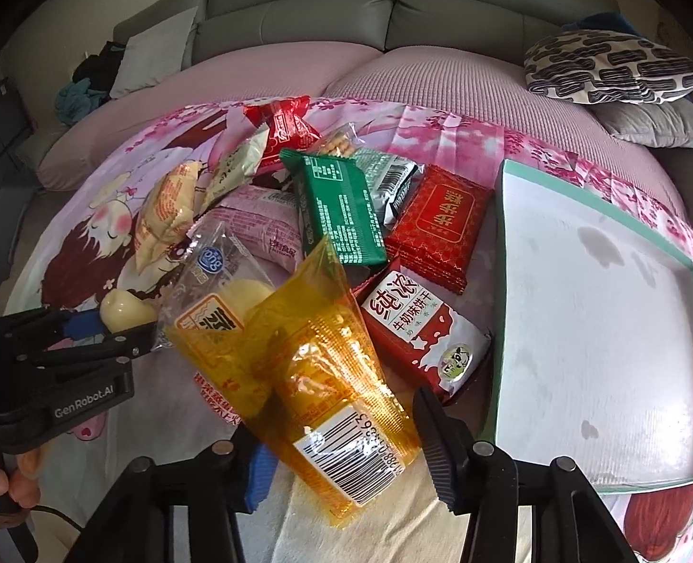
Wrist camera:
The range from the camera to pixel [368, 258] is 15.6 centimetres.
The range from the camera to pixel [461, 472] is 6.3 centimetres.
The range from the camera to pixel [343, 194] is 16.1 centimetres.
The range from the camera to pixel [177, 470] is 6.2 centimetres.
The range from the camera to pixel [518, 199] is 21.7 centimetres.
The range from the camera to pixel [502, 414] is 12.6 centimetres.
